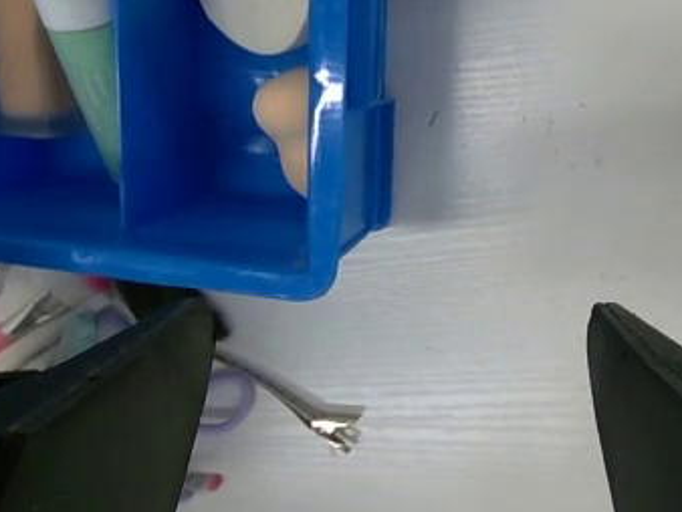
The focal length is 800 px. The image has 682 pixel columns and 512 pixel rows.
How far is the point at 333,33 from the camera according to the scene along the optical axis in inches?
9.35

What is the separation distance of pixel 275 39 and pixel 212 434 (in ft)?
0.64

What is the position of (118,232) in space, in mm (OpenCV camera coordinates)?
(-80, -9, 297)

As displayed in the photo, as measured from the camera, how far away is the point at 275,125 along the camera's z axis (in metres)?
0.30

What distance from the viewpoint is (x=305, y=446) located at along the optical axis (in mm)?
375

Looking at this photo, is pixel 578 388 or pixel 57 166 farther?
pixel 57 166

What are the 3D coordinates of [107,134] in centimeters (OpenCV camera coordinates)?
(-8.9, -4.7, 31.3)

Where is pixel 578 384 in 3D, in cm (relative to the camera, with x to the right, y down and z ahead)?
(9.8, 5.3, 32.3)

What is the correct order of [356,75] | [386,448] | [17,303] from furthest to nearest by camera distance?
1. [17,303]
2. [386,448]
3. [356,75]

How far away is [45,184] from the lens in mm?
369

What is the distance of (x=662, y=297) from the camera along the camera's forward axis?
30.1 centimetres

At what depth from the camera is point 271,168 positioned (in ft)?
1.11

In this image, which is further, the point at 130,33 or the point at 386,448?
the point at 386,448

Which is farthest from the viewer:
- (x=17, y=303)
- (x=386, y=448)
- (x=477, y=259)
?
(x=17, y=303)

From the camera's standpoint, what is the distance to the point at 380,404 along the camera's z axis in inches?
14.00

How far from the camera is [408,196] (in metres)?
0.33

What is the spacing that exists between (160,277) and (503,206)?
0.13 m

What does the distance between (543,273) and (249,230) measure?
0.12m

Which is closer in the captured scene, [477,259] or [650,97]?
[650,97]

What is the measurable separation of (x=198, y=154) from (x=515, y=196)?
13.4 centimetres

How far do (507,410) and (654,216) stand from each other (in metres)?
0.10

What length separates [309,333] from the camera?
358mm

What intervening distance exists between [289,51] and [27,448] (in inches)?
10.00
